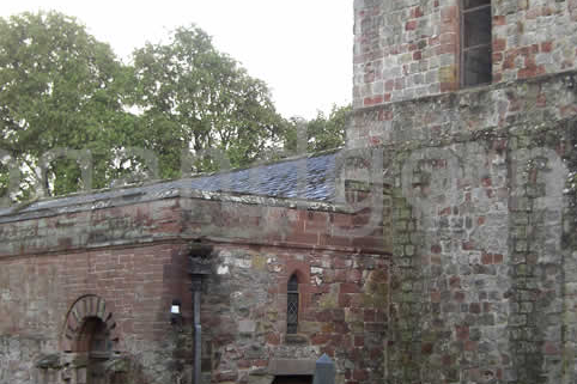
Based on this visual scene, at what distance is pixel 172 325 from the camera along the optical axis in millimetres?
18180

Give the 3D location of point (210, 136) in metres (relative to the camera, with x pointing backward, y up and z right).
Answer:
(-41.95, 1.86, -2.64)

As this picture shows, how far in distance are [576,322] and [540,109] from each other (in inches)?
129

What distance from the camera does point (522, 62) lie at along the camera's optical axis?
61.7 feet

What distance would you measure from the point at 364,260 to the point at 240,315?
268 cm

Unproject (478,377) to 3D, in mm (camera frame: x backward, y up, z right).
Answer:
(-18851, -2842, 2904)

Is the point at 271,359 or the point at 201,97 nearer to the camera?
the point at 271,359

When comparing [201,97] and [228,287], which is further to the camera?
[201,97]

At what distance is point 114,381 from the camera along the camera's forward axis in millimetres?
18732

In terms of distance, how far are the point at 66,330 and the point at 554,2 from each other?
30.9ft

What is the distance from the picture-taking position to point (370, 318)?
20.3 meters

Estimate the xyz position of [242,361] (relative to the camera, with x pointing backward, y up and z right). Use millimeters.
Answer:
(-18636, -2549, -689)

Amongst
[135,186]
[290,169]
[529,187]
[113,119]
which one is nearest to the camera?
[529,187]

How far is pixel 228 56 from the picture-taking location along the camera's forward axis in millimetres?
42782

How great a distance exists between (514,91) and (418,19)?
8.57 feet

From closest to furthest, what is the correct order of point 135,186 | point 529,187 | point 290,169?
point 529,187
point 290,169
point 135,186

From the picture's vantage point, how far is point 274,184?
75.7 ft

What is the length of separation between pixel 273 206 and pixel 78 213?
11.6 feet

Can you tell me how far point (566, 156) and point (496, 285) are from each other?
2.33m

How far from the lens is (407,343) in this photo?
66.1ft

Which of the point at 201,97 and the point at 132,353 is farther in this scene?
the point at 201,97

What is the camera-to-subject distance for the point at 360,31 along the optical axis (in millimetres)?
21603

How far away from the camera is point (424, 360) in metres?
19.8
